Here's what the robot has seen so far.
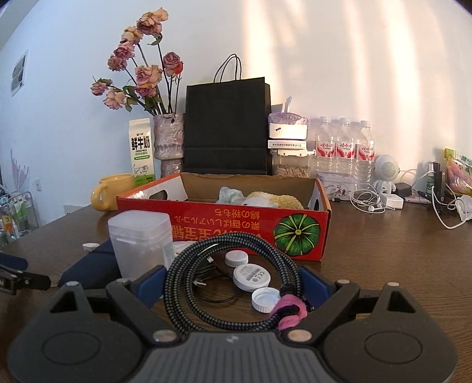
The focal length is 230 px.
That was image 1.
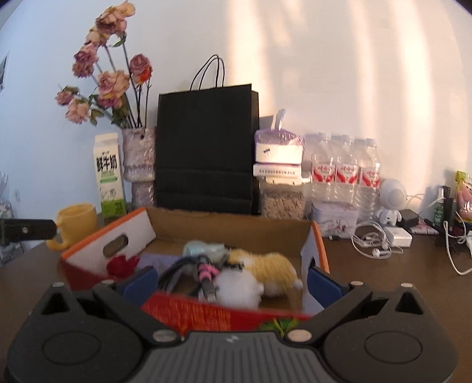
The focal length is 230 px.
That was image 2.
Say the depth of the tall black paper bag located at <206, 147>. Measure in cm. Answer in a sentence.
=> The camera is 53.7 cm from the tall black paper bag located at <206, 147>.
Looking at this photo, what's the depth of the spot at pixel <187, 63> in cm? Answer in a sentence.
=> The depth is 61.0 cm.
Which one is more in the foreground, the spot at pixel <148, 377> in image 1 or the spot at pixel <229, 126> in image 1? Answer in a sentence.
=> The spot at pixel <148, 377> in image 1 is nearer.
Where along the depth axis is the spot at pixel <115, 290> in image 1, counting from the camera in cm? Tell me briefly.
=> Roughly 7.5 cm from the viewpoint.
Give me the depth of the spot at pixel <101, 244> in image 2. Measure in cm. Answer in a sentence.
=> The depth is 31.6 cm.
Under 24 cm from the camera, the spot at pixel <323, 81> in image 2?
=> no
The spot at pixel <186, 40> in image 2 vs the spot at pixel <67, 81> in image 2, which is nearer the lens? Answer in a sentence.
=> That's the spot at pixel <186, 40> in image 2.
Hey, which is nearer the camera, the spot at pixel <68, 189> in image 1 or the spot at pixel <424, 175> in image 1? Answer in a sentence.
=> The spot at pixel <424, 175> in image 1 is closer to the camera.
